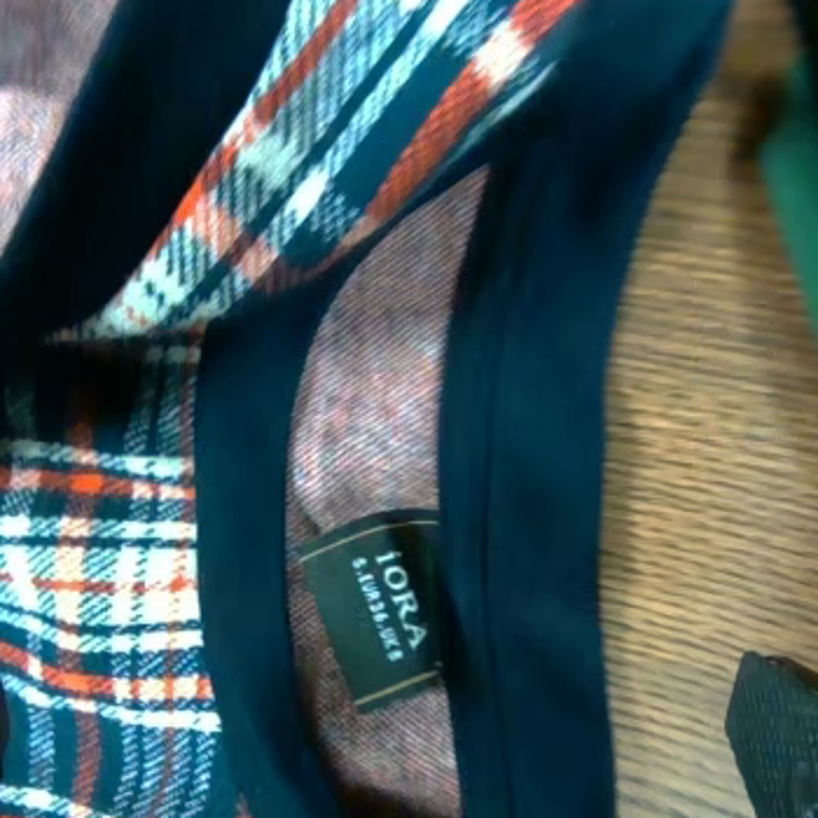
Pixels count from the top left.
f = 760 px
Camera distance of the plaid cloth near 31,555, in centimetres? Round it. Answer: approx. 14 cm
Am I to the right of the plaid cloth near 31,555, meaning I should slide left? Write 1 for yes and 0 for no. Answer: 1
